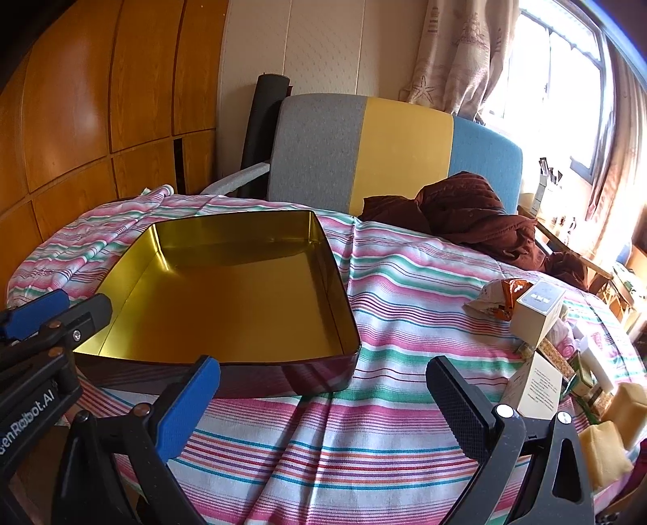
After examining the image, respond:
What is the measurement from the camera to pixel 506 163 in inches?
30.48

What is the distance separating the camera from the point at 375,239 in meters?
0.434

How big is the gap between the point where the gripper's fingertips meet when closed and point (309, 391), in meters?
0.082

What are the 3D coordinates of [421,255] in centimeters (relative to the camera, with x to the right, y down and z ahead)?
(17.3, -4.9, 40.7)

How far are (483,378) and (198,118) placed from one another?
152.8cm

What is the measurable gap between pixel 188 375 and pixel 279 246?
1.029ft

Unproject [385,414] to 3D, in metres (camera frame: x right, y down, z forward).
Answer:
(0.053, 0.109, 0.181)

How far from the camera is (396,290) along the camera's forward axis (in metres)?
0.325

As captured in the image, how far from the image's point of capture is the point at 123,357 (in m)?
0.193

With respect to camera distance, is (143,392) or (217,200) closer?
(143,392)

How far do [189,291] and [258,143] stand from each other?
3.335 ft

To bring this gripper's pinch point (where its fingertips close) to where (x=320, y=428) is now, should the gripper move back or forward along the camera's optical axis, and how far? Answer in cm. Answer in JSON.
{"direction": "forward", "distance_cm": 4.1}

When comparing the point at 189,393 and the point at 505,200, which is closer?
the point at 189,393

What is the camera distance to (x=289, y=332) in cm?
25.3

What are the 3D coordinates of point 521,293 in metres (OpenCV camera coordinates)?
(0.272, 0.013, 0.260)

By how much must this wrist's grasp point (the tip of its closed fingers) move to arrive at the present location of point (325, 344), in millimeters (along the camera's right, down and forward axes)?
(2, 24, 113)

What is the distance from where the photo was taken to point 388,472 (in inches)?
5.55

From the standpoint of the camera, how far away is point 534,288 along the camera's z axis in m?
0.256

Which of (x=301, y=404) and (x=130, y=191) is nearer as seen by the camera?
(x=301, y=404)

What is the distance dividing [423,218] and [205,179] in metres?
1.251

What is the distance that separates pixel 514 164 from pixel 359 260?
102.0cm

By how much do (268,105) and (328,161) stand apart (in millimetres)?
453

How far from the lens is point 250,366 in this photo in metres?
0.157

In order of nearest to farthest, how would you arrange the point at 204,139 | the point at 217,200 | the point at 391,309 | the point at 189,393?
the point at 189,393 < the point at 391,309 < the point at 217,200 < the point at 204,139

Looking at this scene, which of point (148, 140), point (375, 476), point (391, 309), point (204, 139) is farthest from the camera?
point (204, 139)

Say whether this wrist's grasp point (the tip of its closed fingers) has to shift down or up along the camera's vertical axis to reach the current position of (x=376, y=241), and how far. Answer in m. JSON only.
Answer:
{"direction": "up", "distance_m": 0.110}

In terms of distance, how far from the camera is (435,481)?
0.132 m
